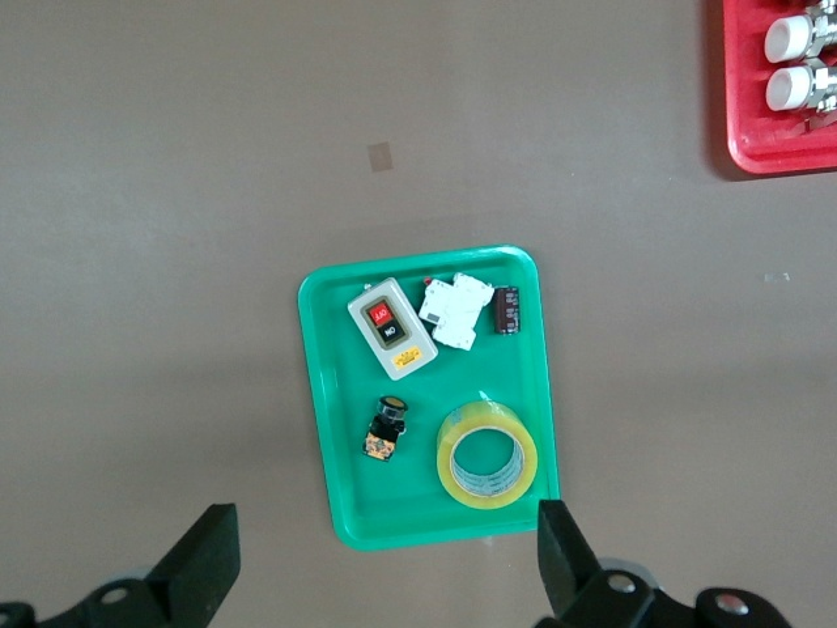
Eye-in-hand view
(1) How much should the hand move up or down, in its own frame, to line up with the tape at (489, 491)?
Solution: Down by 16.4 centimetres
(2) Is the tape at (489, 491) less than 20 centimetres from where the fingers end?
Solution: Nope
